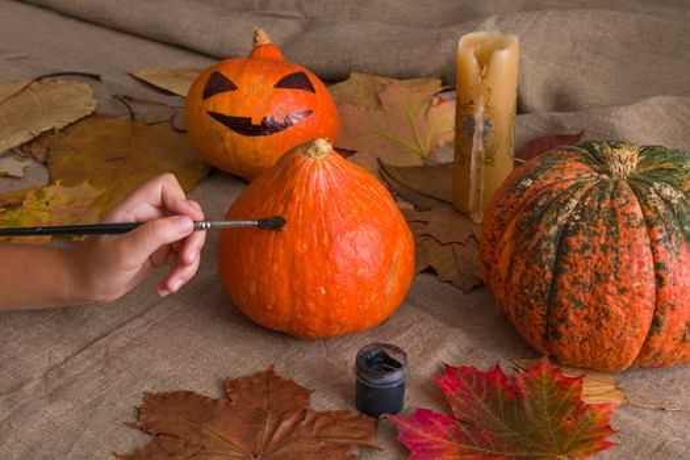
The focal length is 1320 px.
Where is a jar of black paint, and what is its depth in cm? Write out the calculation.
Pixel: (380, 379)
Endpoints: (377, 417), (383, 343)
Span in pixels = √((383 − 377)² + (417 − 343)²) = 74 px
True span ≈ 4.9 cm
Distance from the camera = focal length × true span / span in pixels = 1320 × 4.9 / 74 = 87.4 cm
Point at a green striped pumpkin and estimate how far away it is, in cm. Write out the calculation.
Pixel: (596, 255)
Endpoints: (572, 147), (622, 368)
Span in pixels = √((622 − 572)² + (368 − 147)²) = 227 px
True span ≈ 15.3 cm
Distance from the camera = focal length × true span / span in pixels = 1320 × 15.3 / 227 = 89.0 cm
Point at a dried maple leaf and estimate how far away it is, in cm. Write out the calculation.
Pixel: (122, 157)
Endpoints: (50, 155), (209, 167)
Span in pixels = √((209 − 50)² + (167 − 155)²) = 159 px
True span ≈ 14.7 cm
Distance from the camera = focal length × true span / span in pixels = 1320 × 14.7 / 159 = 122.0 cm
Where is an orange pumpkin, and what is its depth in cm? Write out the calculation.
Pixel: (318, 247)
Endpoints: (229, 210), (408, 284)
Span in pixels = √((408 − 229)² + (284 − 210)²) = 194 px
True span ≈ 13.5 cm
Distance from the camera = focal length × true span / span in pixels = 1320 × 13.5 / 194 = 91.9 cm
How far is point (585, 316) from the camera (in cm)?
88.6
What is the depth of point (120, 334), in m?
0.965
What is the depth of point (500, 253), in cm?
93.3
